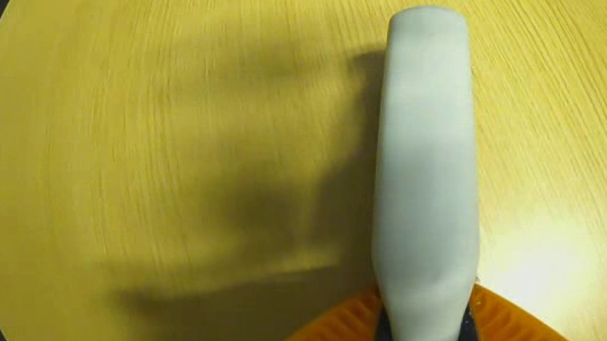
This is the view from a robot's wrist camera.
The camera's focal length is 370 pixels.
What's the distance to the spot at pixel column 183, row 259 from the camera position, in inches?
About 6.7 inches
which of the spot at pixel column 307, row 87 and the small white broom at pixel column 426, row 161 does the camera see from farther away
The spot at pixel column 307, row 87
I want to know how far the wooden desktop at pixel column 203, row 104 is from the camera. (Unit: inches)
About 7.1 inches
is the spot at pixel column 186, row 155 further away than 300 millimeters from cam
No
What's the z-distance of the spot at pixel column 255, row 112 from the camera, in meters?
About 0.172 meters
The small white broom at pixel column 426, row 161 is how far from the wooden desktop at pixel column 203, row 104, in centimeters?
About 12.3 centimeters
